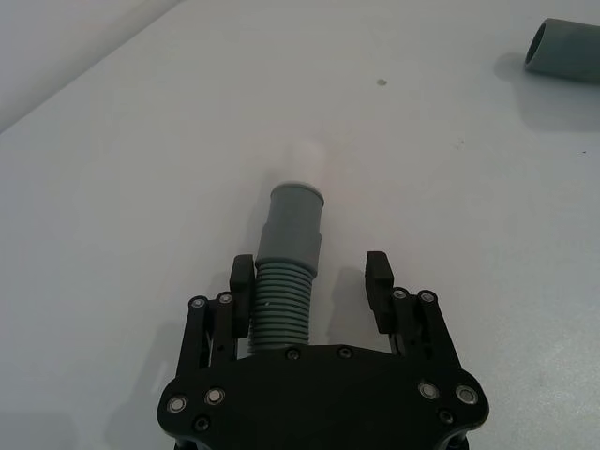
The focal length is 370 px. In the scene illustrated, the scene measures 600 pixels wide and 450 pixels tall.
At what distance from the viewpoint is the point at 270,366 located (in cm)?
10.5

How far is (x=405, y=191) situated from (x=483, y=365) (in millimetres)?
91

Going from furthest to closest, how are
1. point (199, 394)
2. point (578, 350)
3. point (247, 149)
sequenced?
point (247, 149), point (578, 350), point (199, 394)

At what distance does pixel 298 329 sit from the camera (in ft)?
0.484

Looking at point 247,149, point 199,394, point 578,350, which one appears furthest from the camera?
point 247,149

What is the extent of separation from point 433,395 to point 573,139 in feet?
0.708

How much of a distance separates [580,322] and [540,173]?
8.8 cm

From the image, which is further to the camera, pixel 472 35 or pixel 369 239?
pixel 472 35

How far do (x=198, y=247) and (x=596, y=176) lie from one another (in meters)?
0.233

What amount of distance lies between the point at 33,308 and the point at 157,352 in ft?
0.212

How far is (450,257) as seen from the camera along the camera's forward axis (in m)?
0.178

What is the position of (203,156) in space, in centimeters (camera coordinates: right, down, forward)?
(-5.7, -4.2, 21.9)

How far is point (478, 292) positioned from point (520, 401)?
0.152 feet

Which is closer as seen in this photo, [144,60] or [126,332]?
[126,332]

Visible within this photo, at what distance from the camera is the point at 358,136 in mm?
216

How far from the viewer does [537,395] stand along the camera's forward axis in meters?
0.149

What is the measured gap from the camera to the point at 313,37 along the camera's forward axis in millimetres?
265

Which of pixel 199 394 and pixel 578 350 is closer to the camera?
pixel 199 394

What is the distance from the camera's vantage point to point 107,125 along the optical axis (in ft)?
0.763

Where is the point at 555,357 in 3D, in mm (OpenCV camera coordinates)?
(111, 57, 158)

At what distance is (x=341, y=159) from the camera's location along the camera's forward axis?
206 millimetres

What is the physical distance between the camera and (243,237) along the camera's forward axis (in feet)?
0.637

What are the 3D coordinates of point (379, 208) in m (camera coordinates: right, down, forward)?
(0.041, -0.009, 0.191)
